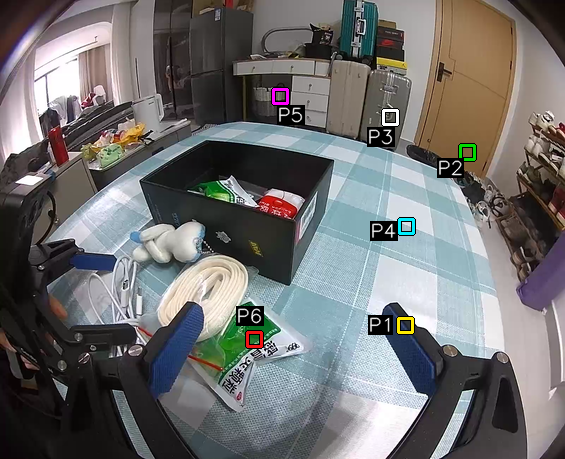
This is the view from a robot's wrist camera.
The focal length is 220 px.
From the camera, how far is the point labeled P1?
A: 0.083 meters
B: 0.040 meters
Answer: A: 0.083 meters
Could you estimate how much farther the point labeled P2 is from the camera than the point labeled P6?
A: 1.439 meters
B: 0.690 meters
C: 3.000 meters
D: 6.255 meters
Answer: A: 1.439 meters
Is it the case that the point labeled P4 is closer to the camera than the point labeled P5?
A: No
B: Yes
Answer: B: Yes
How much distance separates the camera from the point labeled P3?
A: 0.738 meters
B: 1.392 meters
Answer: B: 1.392 meters
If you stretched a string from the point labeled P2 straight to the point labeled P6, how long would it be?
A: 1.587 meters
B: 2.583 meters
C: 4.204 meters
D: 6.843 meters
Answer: B: 2.583 meters
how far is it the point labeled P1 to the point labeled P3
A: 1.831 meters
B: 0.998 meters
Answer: A: 1.831 meters
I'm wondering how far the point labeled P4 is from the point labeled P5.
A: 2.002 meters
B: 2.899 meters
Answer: A: 2.002 meters
